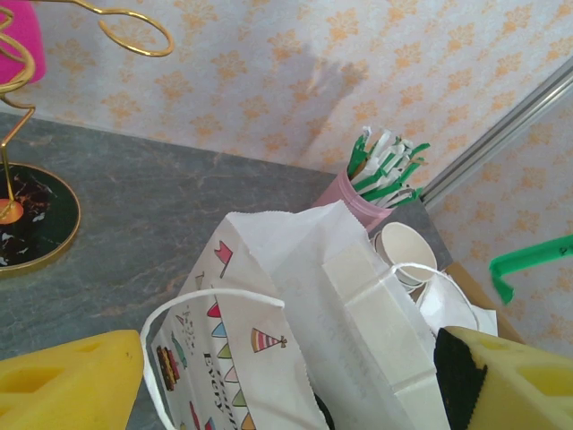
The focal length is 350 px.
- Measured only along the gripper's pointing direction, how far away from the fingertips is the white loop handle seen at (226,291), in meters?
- The white loop handle seen at (226,291): 0.109 m.
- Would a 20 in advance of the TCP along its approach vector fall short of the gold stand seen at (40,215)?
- no
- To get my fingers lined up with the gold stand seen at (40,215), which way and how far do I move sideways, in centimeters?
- About 30.0 cm to the left, I think.
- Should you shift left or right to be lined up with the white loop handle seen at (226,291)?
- Left, judging by the image.
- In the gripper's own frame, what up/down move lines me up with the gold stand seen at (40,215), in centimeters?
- The TCP, moving up or down in the gripper's own frame to center on the gold stand seen at (40,215), needs to go 11.2 cm down.
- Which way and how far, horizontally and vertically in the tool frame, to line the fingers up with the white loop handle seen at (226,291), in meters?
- Go 0.038 m to the left and 0.068 m down.
